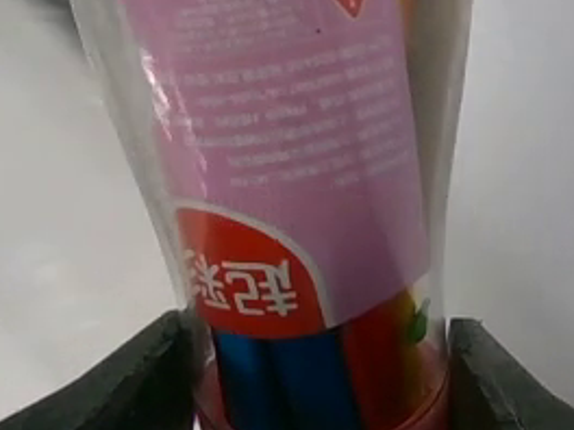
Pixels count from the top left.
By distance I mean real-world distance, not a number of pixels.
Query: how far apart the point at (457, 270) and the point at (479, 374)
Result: Roughly 195 mm.
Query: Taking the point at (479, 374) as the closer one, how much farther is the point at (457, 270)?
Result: Something like 191 mm.
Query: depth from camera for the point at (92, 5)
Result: It's about 99 mm away.
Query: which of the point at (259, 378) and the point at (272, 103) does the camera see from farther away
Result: Looks like the point at (259, 378).
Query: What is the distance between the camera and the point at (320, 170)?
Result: It's 101 mm away.
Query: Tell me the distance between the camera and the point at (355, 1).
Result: 91 mm from the camera.
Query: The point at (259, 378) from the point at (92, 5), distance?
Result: I'd say 54 mm.
